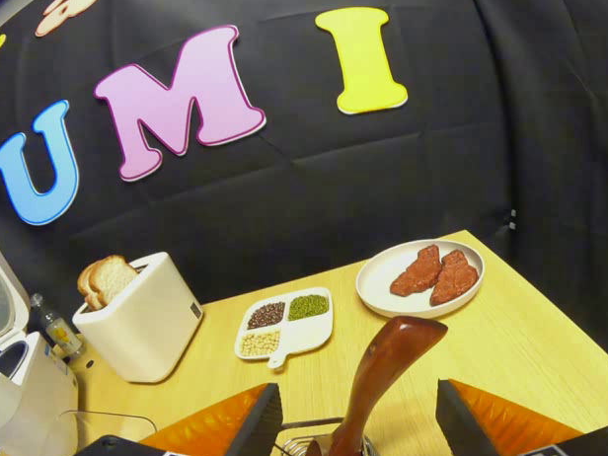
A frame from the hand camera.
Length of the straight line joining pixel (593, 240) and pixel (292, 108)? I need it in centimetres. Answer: Just about 75.8 cm.
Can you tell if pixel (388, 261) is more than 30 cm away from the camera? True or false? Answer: True.
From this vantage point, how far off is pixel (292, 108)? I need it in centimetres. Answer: Close to 63.9 cm.
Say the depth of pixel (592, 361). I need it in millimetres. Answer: I'd estimate 197 mm.
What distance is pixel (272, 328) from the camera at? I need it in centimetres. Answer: That's 47.4 cm.
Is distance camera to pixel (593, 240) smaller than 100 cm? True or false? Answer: True.
